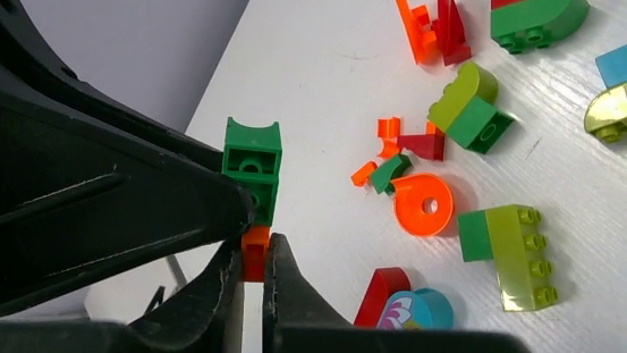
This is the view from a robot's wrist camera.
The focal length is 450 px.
| the green lego at [537, 20] distance from viewpoint | 27 cm |
| the green brick at [474, 236] depth from viewpoint | 29 cm |
| the green brick at [474, 236] size along longest axis | 3 cm |
